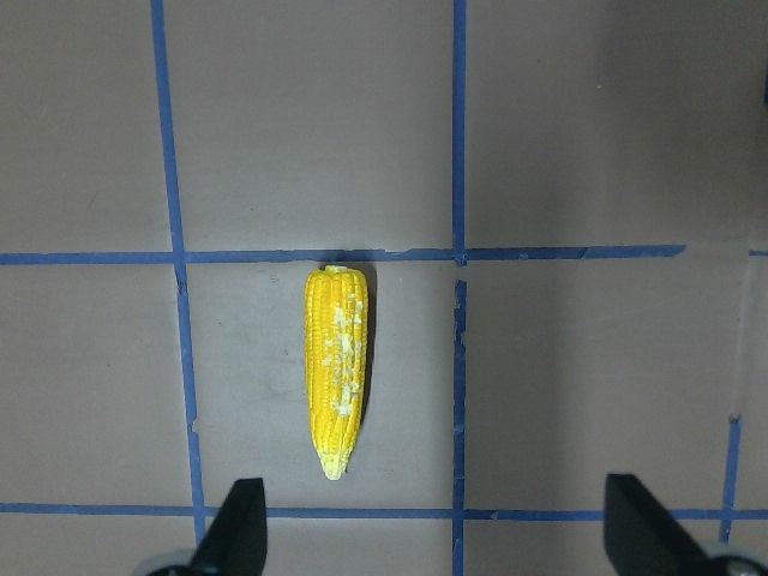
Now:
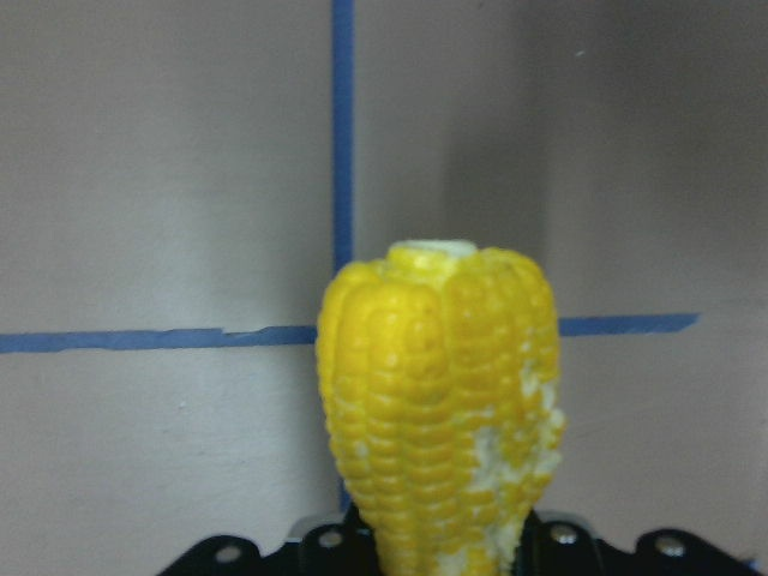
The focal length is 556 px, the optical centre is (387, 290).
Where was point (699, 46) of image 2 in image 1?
[679, 77]
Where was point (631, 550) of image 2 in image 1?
on the gripper
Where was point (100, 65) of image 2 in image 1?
[327, 94]
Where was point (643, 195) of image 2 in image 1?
[647, 167]
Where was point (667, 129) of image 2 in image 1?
[661, 126]
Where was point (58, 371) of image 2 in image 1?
[286, 274]
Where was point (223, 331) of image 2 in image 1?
[385, 251]
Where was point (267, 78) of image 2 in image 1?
[420, 100]
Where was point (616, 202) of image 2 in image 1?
[629, 172]
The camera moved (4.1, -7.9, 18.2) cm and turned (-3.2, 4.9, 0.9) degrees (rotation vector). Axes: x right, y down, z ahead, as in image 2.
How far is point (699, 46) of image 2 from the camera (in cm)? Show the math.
In image 1: (679, 77)
Lens distortion: small
With the camera's turn undone = (679, 77) rotated by (3.2, -4.9, -0.9) degrees = (623, 46)
Shift in x = 623 − 699 = -76 px
Pixels from centre = 623 − 387 = 236 px
Depth = (focal length × move right − pixels from centre × move ahead) ÷ shift = (556 × 4.1 − 236 × 18.2) ÷ (-76) = (2279.6 − 4295.2) ÷ (-76) = -2015.6 ÷ (-76) = 26.5 cm
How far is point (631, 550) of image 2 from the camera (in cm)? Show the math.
In image 1: it moves with the camera, so can't triangulate
Depth ≈ 10.7 cm
